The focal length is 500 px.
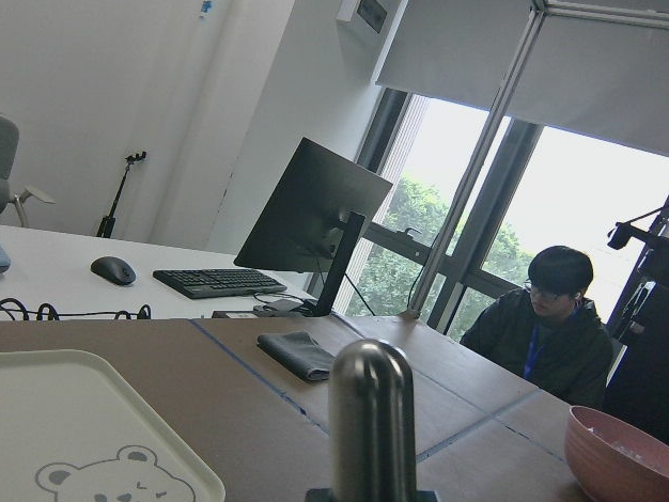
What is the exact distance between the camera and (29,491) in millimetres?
362

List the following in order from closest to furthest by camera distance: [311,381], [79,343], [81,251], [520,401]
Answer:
[79,343] → [311,381] → [520,401] → [81,251]

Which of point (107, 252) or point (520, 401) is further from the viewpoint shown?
point (107, 252)

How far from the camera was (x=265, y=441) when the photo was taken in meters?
0.544

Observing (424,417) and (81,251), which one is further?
(81,251)

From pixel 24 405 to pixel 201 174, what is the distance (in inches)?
84.95

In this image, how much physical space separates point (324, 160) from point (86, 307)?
22.78 inches

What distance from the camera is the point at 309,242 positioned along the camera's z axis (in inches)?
50.07

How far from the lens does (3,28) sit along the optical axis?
2.072 meters

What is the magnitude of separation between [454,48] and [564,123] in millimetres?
730

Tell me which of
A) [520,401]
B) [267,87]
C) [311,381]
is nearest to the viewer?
[311,381]

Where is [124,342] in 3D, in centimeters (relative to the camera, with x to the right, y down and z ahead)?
(-27.2, 11.8, 64.5)

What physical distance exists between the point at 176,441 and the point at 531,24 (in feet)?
4.366

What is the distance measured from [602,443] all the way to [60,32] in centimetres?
256.6

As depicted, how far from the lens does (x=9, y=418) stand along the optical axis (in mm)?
428

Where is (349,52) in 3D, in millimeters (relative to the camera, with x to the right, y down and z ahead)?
(84, -1082, 2716)

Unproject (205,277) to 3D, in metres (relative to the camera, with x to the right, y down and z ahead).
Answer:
(-0.350, 0.071, 1.355)

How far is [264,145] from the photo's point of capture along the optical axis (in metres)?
2.487

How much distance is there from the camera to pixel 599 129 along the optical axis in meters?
2.314

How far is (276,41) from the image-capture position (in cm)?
230.2

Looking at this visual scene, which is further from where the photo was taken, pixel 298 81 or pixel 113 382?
pixel 298 81

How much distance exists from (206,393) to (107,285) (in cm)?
60.2

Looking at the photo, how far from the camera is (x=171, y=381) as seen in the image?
592mm
